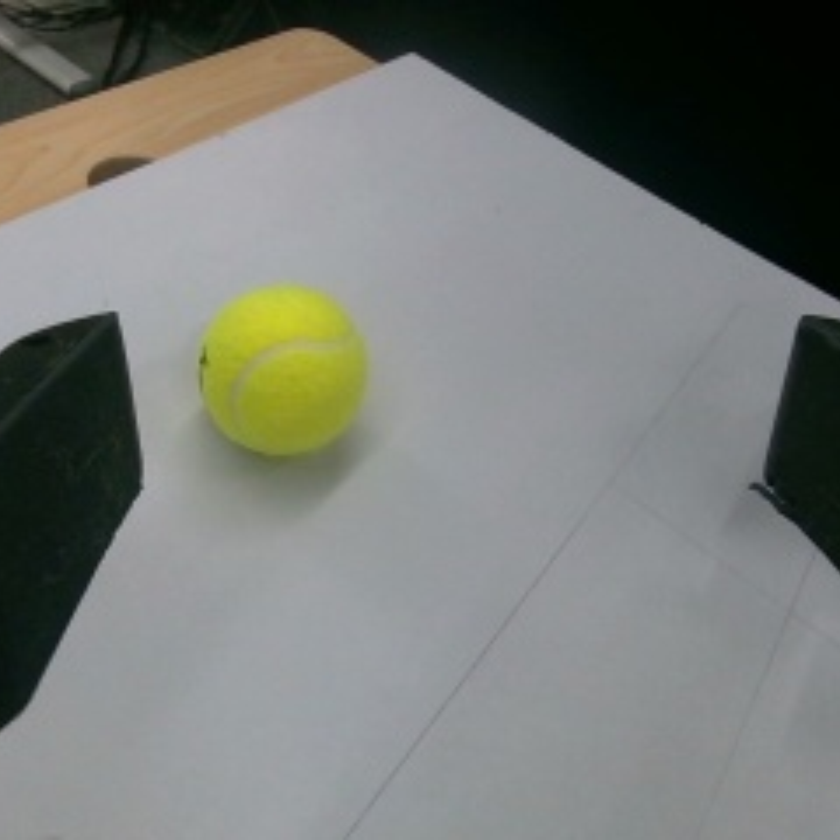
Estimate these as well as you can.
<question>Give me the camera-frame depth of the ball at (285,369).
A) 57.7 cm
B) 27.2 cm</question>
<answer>B</answer>
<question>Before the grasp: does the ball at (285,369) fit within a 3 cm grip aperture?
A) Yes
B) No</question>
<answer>B</answer>
